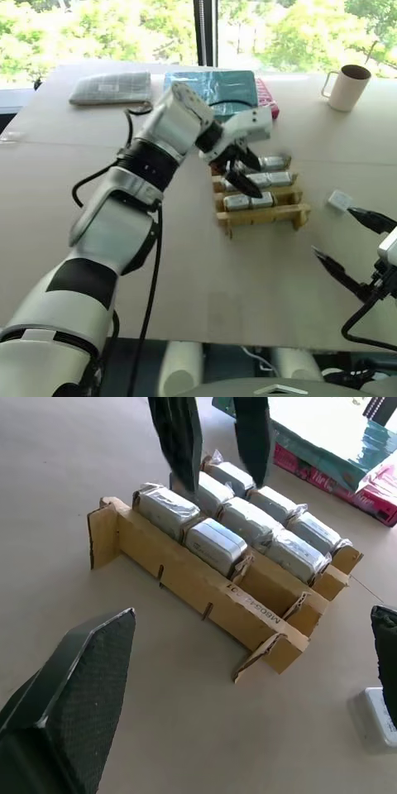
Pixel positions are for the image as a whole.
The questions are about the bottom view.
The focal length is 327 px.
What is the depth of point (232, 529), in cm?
26.9
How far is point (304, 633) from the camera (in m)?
0.254
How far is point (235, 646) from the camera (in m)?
0.248
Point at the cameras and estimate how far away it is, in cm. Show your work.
Location: (217, 545)
Endpoints: (189, 525), (238, 561)
Apparent span = √((238 − 189)² + (561 − 525)²) = 61 px
Physical span ≈ 4.6 cm
Distance from the camera = focal length × physical span / apparent span = 327 × 4.6 / 61 = 24.7 cm
